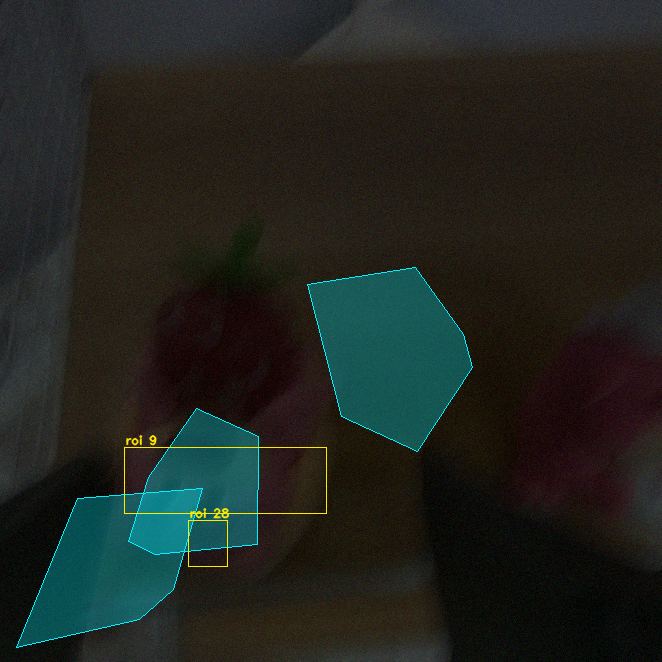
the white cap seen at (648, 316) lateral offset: 7.2 centimetres to the right
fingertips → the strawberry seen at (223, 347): 3.8 centimetres
